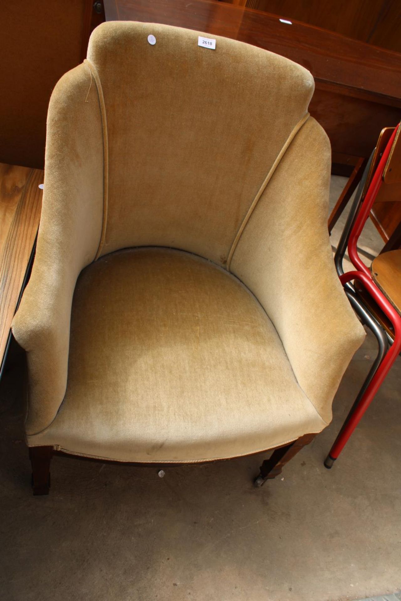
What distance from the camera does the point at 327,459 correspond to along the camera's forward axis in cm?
128

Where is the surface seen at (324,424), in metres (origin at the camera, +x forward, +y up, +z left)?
(0.95, -0.27, -0.27)

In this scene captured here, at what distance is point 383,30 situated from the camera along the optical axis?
7.77 ft

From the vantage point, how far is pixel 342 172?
8.71 feet

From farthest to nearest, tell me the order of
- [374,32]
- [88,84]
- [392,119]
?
[374,32]
[392,119]
[88,84]

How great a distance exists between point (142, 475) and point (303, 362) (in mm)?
532

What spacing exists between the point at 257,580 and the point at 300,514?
213 millimetres

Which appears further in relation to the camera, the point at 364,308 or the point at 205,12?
the point at 205,12

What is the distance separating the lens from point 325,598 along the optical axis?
1037mm

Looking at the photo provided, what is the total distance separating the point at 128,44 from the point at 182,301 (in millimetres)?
527

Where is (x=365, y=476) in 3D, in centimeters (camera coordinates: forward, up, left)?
(130, -52, -48)

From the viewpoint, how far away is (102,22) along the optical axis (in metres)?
1.05

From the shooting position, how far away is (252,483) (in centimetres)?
119

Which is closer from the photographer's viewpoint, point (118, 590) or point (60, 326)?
point (60, 326)

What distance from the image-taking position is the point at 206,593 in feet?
3.21

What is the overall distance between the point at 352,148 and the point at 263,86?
28.5 inches

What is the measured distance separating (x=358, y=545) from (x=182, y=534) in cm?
47

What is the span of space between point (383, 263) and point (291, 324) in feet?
1.61

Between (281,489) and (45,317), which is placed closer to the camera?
(45,317)

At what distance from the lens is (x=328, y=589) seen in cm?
105

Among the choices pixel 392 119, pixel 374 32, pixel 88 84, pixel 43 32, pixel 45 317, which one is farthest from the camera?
pixel 374 32

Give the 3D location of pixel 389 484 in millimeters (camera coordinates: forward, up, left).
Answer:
(1297, -540, -553)

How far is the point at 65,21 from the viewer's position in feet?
3.38
